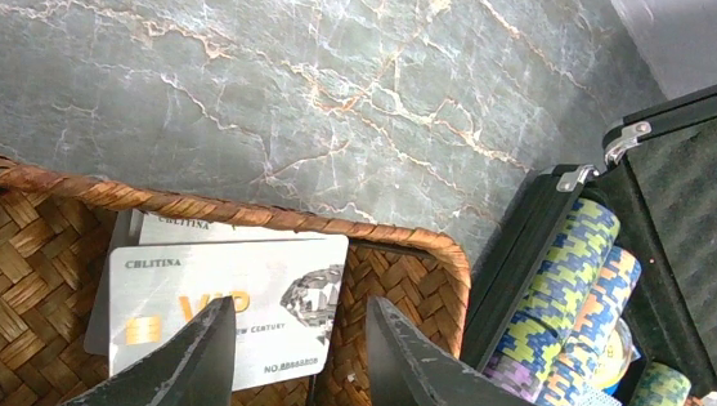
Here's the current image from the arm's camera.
Input: What's the z-distance of point x=156, y=271 from the camera in mm? Return JSON.
Output: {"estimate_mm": 169}
Input: Next: point x=670, y=92 or point x=527, y=128, which is closer to the camera? Return JSON.
Output: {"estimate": "point x=527, y=128"}
Input: Which is closer: point x=460, y=380, point x=283, y=44? Return JSON.
Output: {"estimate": "point x=460, y=380"}
Input: Let me know the depth of point x=502, y=30. Measure in mm. Return JSON.
Output: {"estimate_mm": 327}
Input: What distance separates point x=80, y=337 from the camera in mm? Return JSON.
Output: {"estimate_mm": 180}
